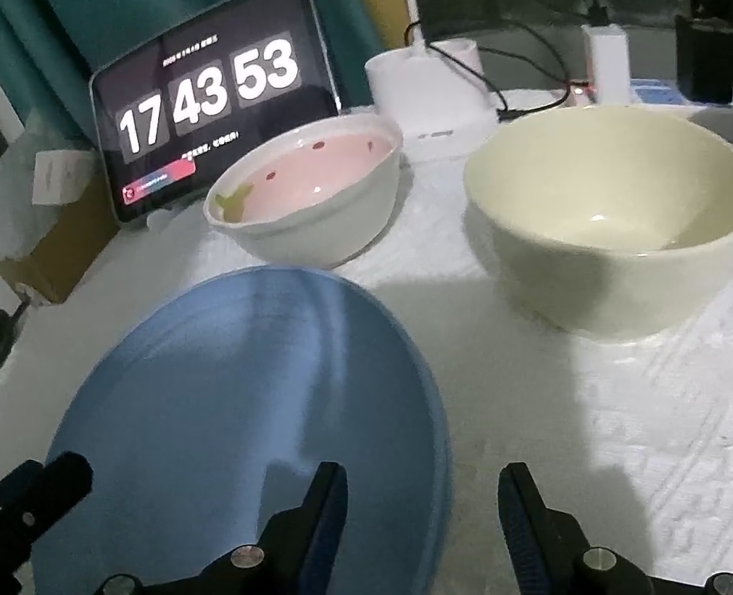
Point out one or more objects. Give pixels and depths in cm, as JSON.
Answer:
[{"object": "wide blue plate", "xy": [240, 426], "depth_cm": 18.2}, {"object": "cream bowl", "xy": [610, 223], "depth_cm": 20.6}]

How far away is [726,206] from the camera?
0.443 feet

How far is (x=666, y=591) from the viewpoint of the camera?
0.057 metres

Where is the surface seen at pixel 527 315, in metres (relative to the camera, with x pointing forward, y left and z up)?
(0.189, -0.071, -0.007)

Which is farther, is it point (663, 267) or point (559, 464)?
point (559, 464)

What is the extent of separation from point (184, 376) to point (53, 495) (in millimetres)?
88

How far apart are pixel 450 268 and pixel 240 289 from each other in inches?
4.13

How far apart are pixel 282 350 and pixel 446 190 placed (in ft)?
0.518

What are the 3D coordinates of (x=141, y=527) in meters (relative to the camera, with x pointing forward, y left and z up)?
(0.160, 0.103, -0.096)

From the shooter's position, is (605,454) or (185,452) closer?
(605,454)

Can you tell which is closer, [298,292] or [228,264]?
[298,292]

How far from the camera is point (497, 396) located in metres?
0.165

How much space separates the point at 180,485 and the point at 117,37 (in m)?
0.486

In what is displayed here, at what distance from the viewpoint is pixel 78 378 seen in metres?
0.275

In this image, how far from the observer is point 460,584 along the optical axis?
119 millimetres

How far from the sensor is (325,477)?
10.4cm

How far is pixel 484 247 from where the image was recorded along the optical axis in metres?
0.231

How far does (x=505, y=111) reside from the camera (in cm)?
33.3
